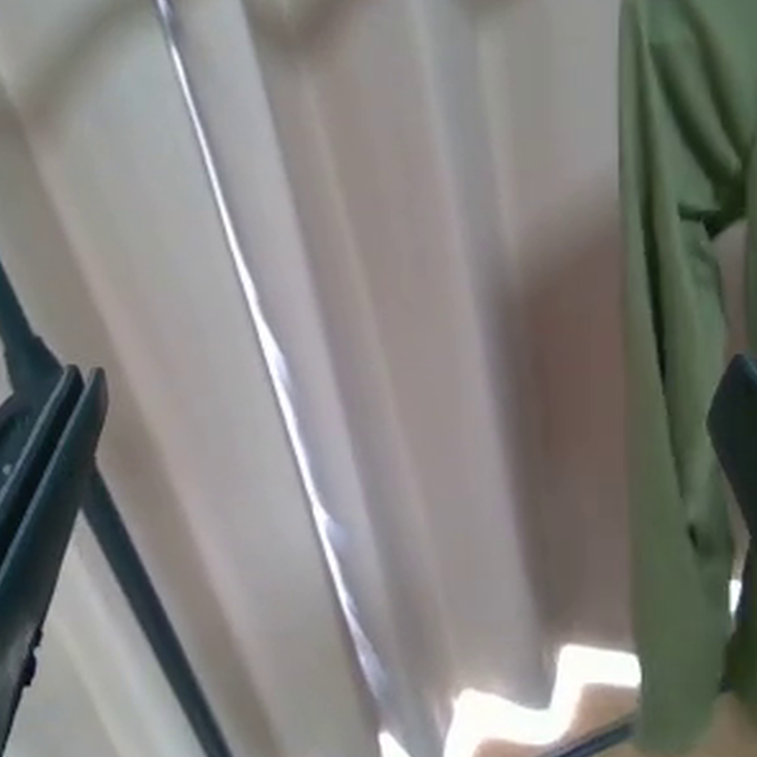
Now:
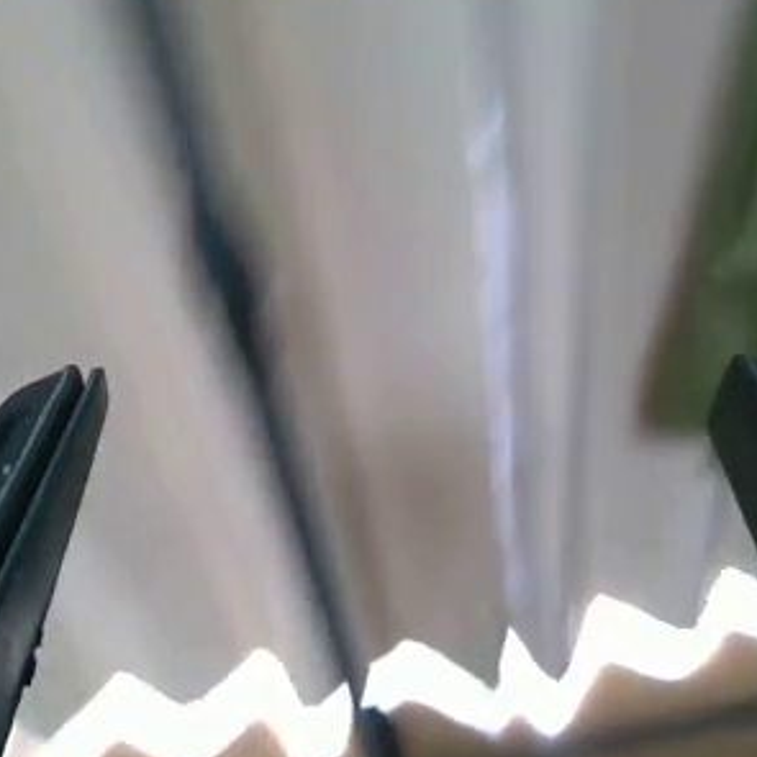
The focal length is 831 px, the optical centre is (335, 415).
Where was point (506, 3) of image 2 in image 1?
[234, 201]
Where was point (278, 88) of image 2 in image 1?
[81, 281]
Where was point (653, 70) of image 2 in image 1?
[363, 234]
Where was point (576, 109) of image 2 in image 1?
[302, 266]
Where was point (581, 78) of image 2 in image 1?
[299, 245]
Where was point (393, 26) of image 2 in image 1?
[158, 226]
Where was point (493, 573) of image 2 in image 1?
[348, 668]
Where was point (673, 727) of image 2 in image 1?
out of view
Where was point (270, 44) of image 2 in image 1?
[70, 250]
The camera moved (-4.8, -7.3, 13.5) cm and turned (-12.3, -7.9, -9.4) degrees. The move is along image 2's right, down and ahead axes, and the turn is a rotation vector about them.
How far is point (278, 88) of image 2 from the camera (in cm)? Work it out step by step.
Same point in image 1: (81, 281)
Lens distortion: small
Without the rotation = (81, 281) rotated by (12.3, 7.9, 9.4) degrees = (230, 63)
Disparity in x = 230 - 278 = -48 px
Pixels from centre = 230 - 335 = -105 px
Depth = (focal length * move right - pixels from centre * move ahead) / disparity = (831 * (-4.8) - (-105) * 13.5) / (-48) = (-3988.8 - (-1417.5)) / (-48) = -2571.3 / (-48) = 53.6 cm
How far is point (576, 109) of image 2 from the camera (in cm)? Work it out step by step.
Same point in image 1: (302, 266)
Lens distortion: small
Without the rotation = (302, 266) rotated by (12.3, 7.9, 9.4) degrees = (460, 76)
Disparity in x = 460 - 576 = -116 px
Pixels from centre = 460 - 335 = 125 px
Depth = (focal length * move right - pixels from centre * move ahead) / disparity = (831 * (-4.8) - 125 * 13.5) / (-116) = (-3988.8 - 1687.5) / (-116) = -5676.3 / (-116) = 48.9 cm
